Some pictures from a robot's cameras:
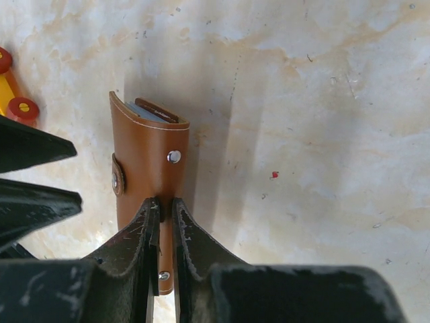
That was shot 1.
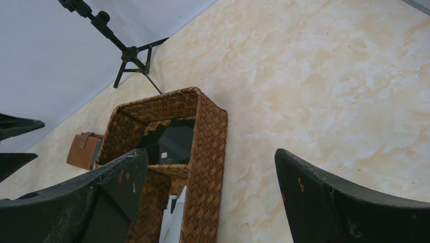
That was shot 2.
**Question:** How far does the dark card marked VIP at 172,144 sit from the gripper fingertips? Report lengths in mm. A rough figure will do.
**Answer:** 224

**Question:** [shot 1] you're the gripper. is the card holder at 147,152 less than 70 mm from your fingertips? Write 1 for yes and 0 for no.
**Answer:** 1

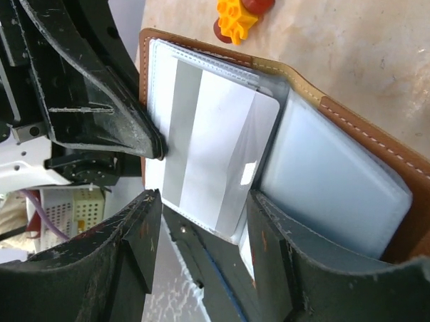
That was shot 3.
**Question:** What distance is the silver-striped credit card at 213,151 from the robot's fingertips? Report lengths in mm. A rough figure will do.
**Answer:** 22

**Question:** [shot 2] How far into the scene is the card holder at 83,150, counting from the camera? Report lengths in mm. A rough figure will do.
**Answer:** 481

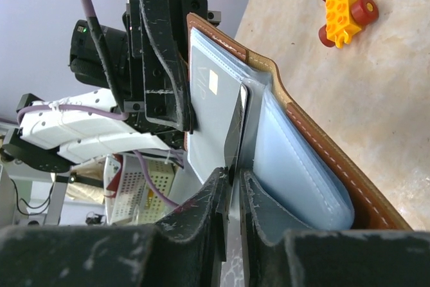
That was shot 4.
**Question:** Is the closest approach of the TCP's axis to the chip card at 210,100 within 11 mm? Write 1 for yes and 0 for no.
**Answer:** 0

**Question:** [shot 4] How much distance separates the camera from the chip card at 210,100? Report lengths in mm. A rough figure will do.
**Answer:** 152

